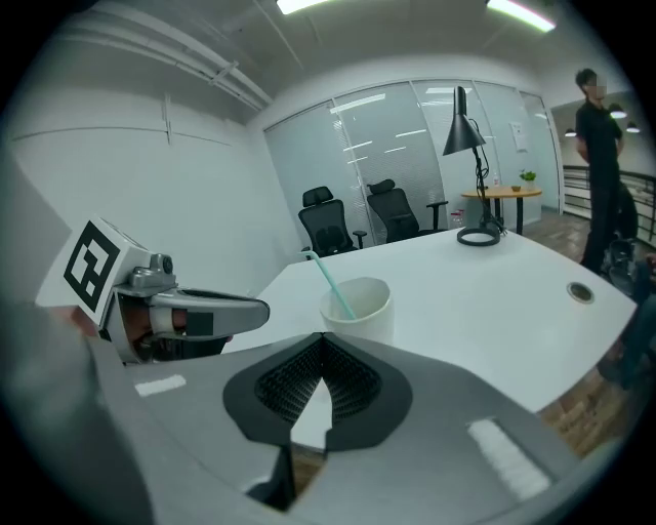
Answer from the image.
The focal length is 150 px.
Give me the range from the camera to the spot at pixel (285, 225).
2.16 m

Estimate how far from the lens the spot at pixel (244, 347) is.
0.28 m

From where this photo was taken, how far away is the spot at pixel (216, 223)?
1.21 m

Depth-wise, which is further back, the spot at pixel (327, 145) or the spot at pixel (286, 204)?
the spot at pixel (286, 204)

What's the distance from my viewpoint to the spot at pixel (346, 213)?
2.00 m

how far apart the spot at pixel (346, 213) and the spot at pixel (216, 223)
1.51 m

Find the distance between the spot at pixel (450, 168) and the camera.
1.44 m

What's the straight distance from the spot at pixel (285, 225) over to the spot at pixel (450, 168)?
2.32 m

